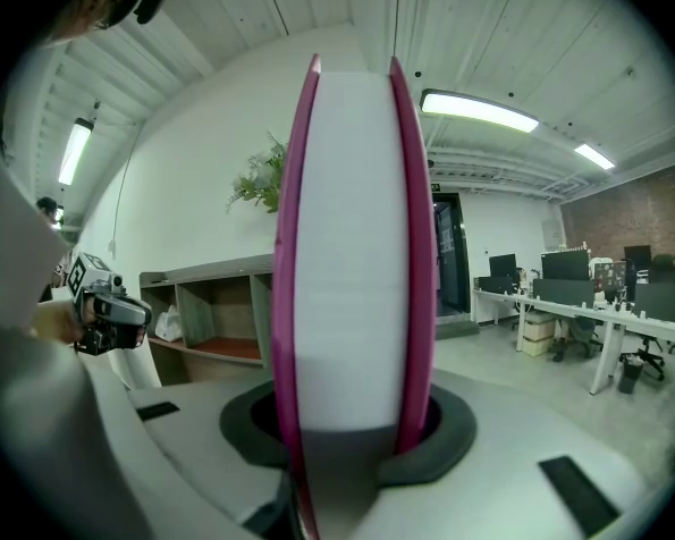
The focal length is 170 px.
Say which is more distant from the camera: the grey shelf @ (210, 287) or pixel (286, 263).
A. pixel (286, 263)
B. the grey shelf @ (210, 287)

B. the grey shelf @ (210, 287)

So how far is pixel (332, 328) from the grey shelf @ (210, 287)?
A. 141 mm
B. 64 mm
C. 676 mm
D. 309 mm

C. 676 mm

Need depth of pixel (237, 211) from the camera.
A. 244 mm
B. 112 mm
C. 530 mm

C. 530 mm

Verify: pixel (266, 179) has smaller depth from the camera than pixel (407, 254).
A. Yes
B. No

B. No

